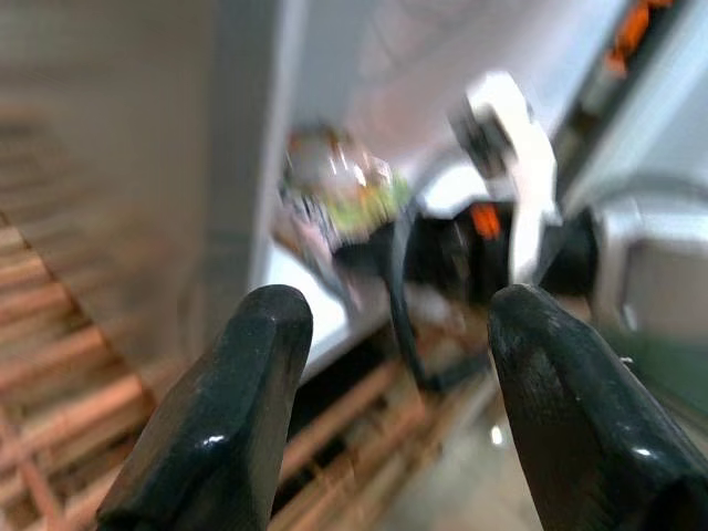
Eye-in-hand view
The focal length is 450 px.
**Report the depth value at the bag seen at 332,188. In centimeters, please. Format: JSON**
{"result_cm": 33.1}

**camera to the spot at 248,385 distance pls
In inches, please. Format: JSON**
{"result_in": 2.5}

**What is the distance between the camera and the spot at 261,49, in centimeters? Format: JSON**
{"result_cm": 11.4}

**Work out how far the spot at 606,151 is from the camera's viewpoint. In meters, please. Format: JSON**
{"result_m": 0.405}

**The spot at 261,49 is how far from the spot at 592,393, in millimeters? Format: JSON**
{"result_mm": 107}

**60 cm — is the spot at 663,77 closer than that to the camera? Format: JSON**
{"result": true}

